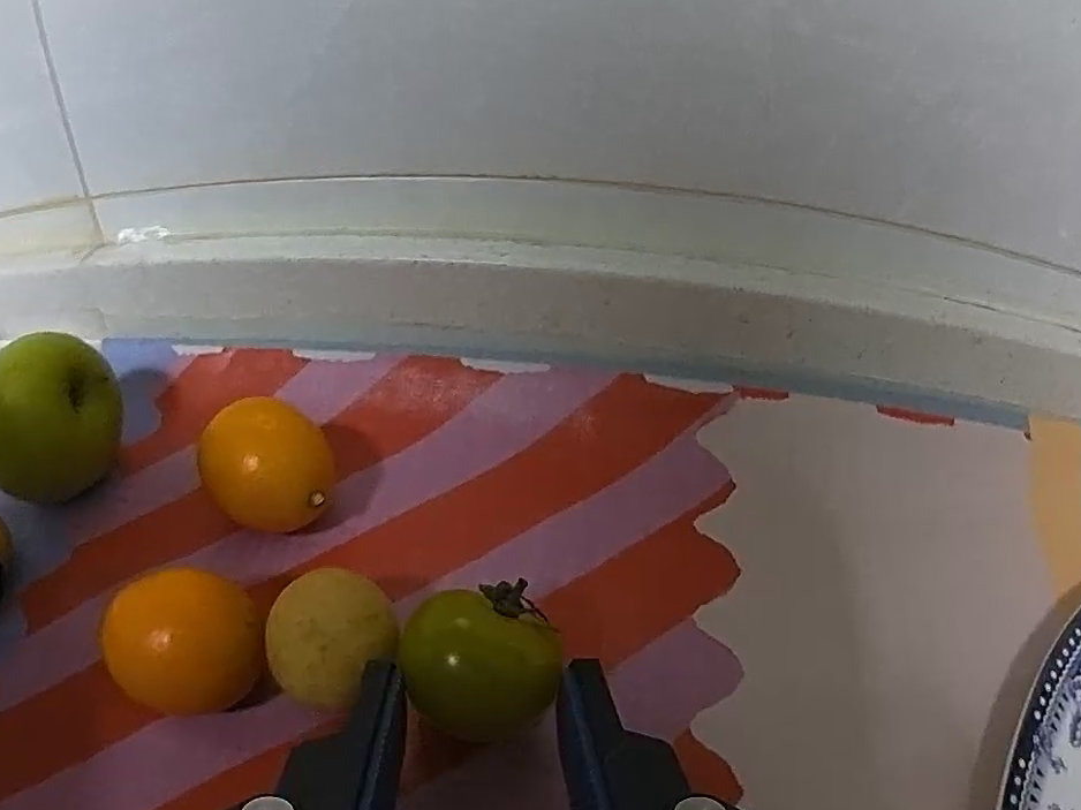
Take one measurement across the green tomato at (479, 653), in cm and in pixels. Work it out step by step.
True size ≈ 2.6 cm
Opposite edges: (470, 590), (492, 740)
Apparent size = √((492 − 470)² + (740 − 590)²) = 152 px
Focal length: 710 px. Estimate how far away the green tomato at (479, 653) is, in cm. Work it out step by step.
Depth = focal length × true size ÷ apparent size = 710 × 2.6 ÷ 152 = 12.1 cm
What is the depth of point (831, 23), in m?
0.125
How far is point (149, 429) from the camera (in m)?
0.202
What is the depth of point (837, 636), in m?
0.143
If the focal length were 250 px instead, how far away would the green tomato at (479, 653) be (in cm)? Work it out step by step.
Depth = focal length × true size ÷ apparent size = 250 × 2.6 ÷ 152 = 4.3 cm
